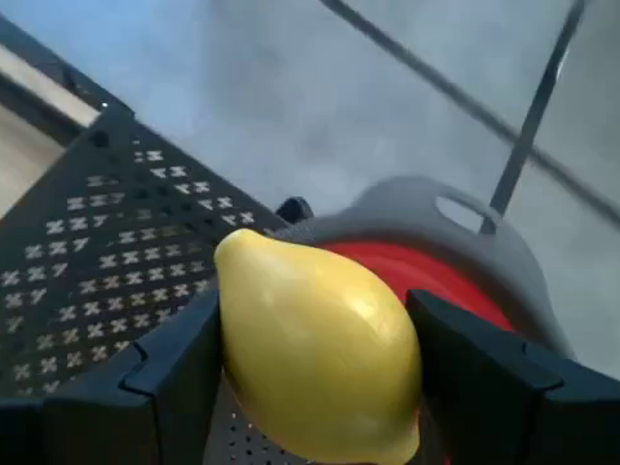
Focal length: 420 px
Prompt: Depth of the surface at (x=358, y=207) from the viewer (centimetres)?
Response: 17.4 centimeters

Prompt: depth of the surface at (x=305, y=120)
Measure in centimetres.
Response: 144.1 centimeters

Prompt: how far away is the surface at (x=141, y=302) from the camera in this shot
Measure in centimetres.
Response: 21.0 centimeters

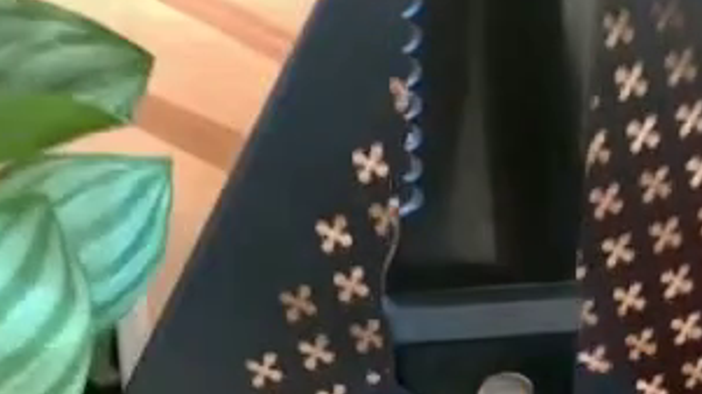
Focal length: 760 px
Prompt: Depth of the surface at (x=225, y=213) from the viewer (centimetres)?
Response: 15.2 centimeters

Prompt: depth of the surface at (x=553, y=369)
Measure in centimetres.
Response: 7.6 centimeters

Prompt: how far away is the surface at (x=124, y=180) from the camera in this shot
Measure in centimetres.
Response: 18.5 centimeters

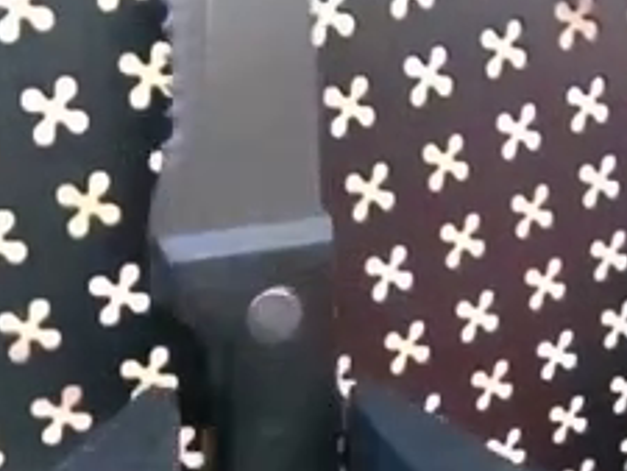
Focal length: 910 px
Prompt: Depth of the surface at (x=62, y=366) from the viewer (centimetres)?
Response: 10.0 centimeters

Prompt: depth of the surface at (x=160, y=285)
Measure in centimetres.
Response: 9.7 centimeters

Prompt: how far away is the surface at (x=305, y=394) from the camera in this shot
Measure in centimetres.
Response: 10.0 centimeters

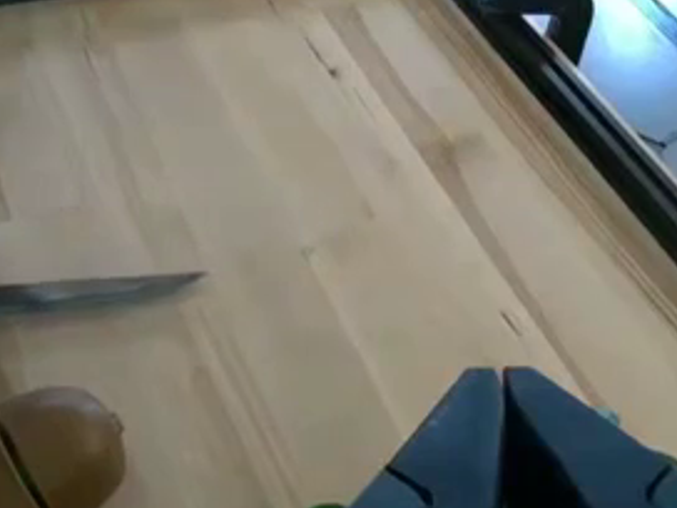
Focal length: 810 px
Prompt: Depth of the surface at (x=299, y=163) from the viewer (centimetres)?
Response: 44.1 centimeters

Prompt: depth of the surface at (x=98, y=51)
Measure in centimetres.
Response: 48.5 centimeters

Prompt: how far away is the surface at (x=150, y=290) from the camera in this shot
Measure in centimetres.
Response: 38.1 centimeters

